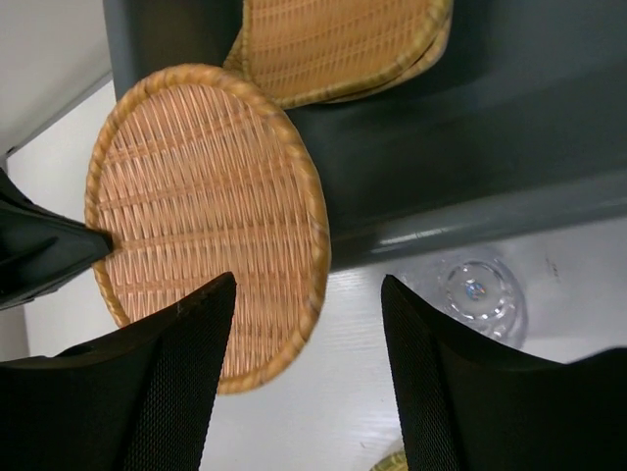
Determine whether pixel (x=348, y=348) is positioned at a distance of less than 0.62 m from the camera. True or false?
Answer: True.
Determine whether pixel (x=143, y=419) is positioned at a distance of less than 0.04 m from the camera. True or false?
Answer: False.
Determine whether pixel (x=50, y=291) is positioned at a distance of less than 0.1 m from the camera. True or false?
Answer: False.
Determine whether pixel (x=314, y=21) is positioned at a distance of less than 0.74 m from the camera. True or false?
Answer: True.
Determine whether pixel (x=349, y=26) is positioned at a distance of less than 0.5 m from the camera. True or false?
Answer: True.
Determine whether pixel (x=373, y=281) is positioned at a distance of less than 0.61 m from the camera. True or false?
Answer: True.
